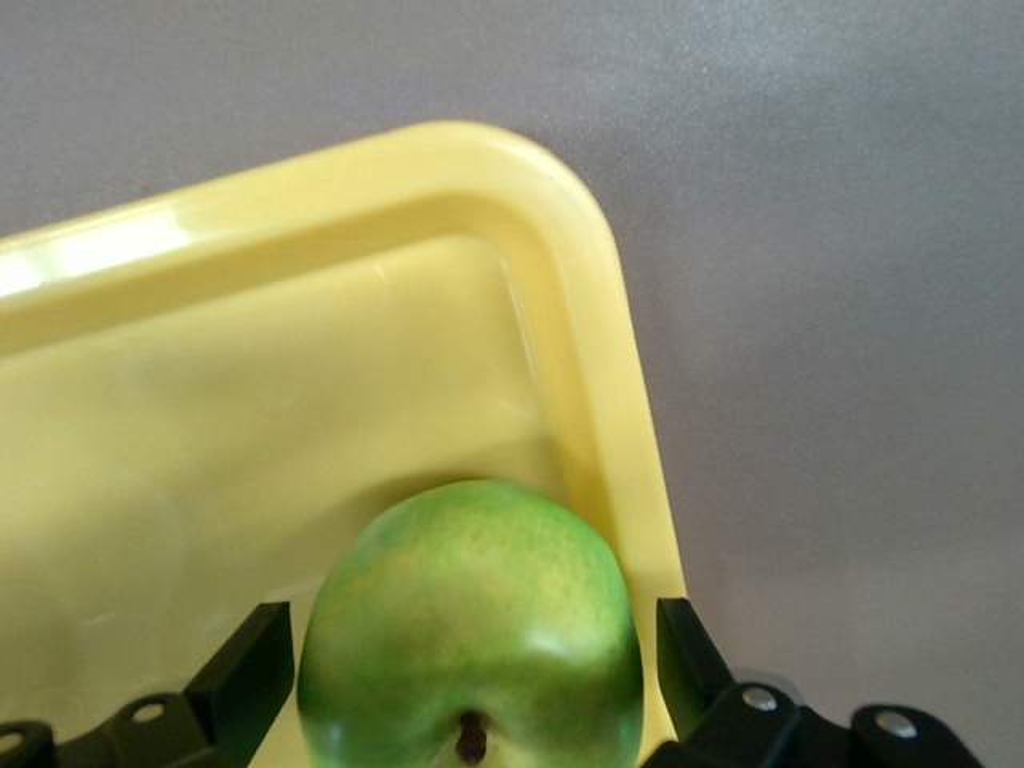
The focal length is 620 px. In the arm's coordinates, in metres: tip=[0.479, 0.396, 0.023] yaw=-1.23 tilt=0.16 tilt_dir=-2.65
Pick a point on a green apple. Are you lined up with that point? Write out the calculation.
Green apple: pixel (471, 636)
Where the gripper would land: (474, 611)
Offset right in the picture ≈ 0.001 m
Offset up in the picture ≈ 0.022 m, ignoring height (the point only appears below the landing spot because of the viewpoint)
Picture right, in the arm's axes = (cos(yaw), sin(yaw)) = (cos(-1.23), sin(-1.23)) = (0.334, -0.942)
Picture up, in the arm's axes = (-sin(yaw), cos(yaw)) = (0.942, 0.334)
Move = offset right × picture right + offset up × picture up = 0.001 × (0.334, -0.942) + 0.022 × (0.942, 0.334) = (0.021, 0.006) m
Goal = tip + move = (0.479, 0.396) + (0.021, 0.006) = (0.500, 0.402) m
Length of the move = √(0.021² + 0.006²) = 0.022 m
Lined up (within 0.02 m)? 0.022 ≥ 0.02, so no
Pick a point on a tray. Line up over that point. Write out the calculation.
Tray: pixel (258, 356)
Where the gripper would land: (474, 611)
Offset right in the picture ≈ -0.055 m
Offset up in the picture ≈ 0.066 m
Picture right, in the arm's axes = (cos(yaw), sin(yaw)) = (cos(-1.23), sin(-1.23)) = (0.334, -0.942)
Picture up, in the arm's axes = (-sin(yaw), cos(yaw)) = (0.942, 0.334)
Move = offset right × picture right + offset up × picture up = -0.055 × (0.334, -0.942) + 0.066 × (0.942, 0.334) = (0.044, 0.074) m
Goal = tip + move = (0.479, 0.396) + (0.044, 0.074) = (0.523, 0.470) m
Length of the move = √(0.044² + 0.074²) = 0.086 m
Lined up already (within 0.02 m)? 0.086 ≥ 0.02, so no
